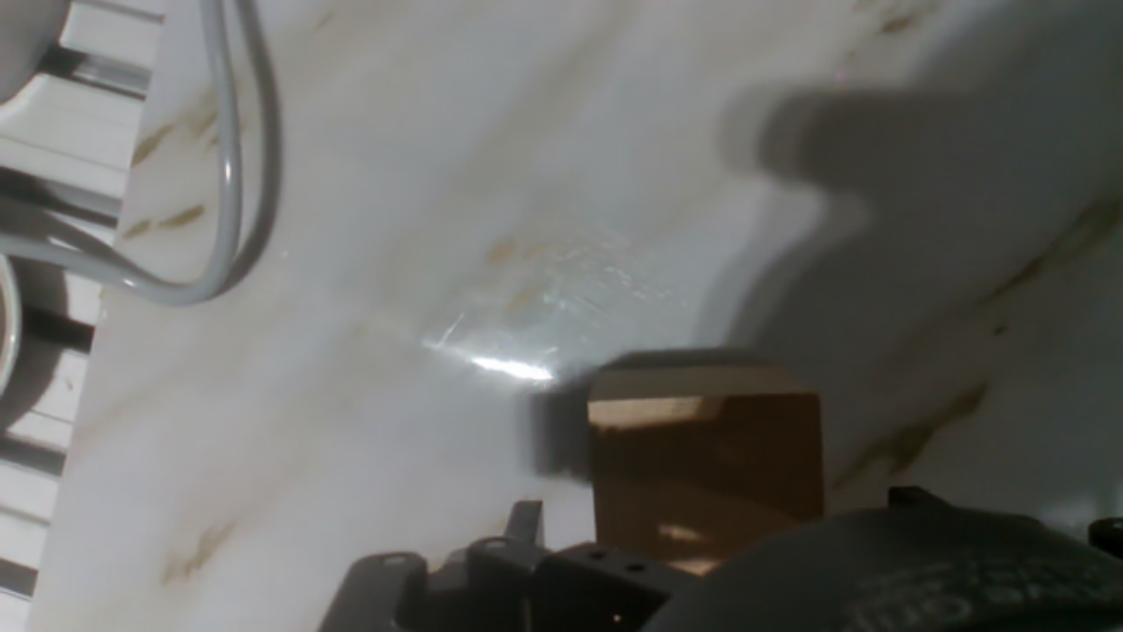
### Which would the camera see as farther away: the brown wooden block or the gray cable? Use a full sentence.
Of the pair the brown wooden block and the gray cable, the one farther out is the gray cable.

